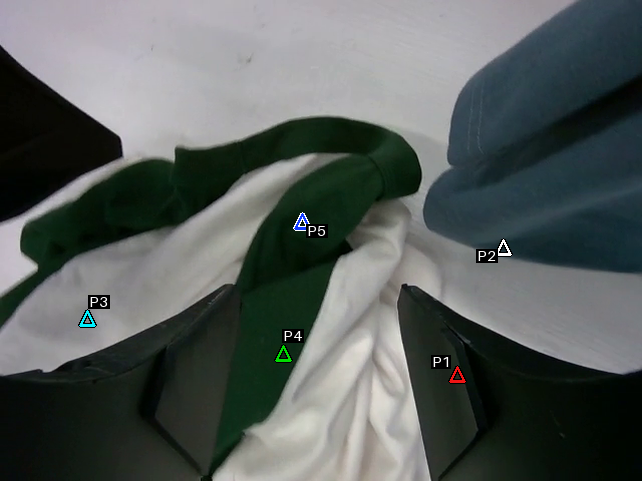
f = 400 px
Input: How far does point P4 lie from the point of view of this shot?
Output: 22.1 cm
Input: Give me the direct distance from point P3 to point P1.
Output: 24.4 cm
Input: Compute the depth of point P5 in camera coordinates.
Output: 23.2 cm
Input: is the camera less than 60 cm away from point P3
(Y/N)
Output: Y
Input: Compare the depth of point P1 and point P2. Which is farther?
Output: point P2
